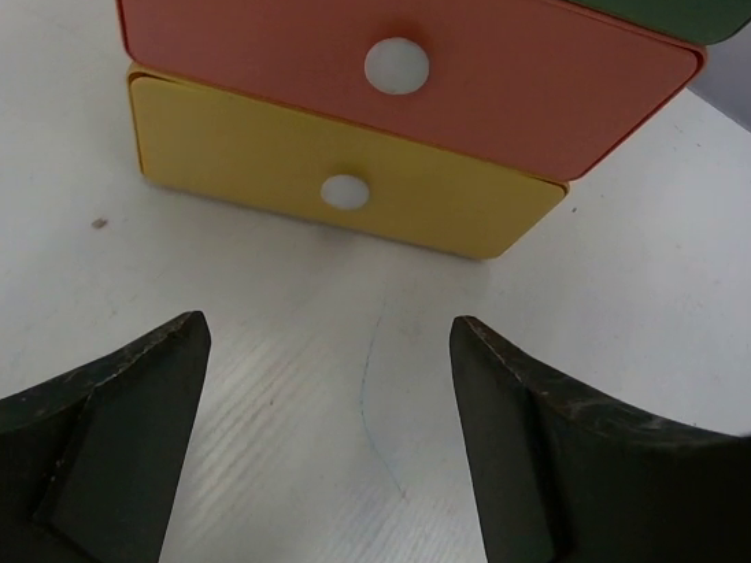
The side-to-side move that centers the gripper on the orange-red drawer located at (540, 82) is 7.0 cm to the right.
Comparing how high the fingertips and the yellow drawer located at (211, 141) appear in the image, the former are lower.
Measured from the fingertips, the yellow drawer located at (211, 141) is 11.4 cm away.
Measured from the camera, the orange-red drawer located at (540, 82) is 18.0 cm away.
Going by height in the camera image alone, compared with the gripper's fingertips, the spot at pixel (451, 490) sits lower.
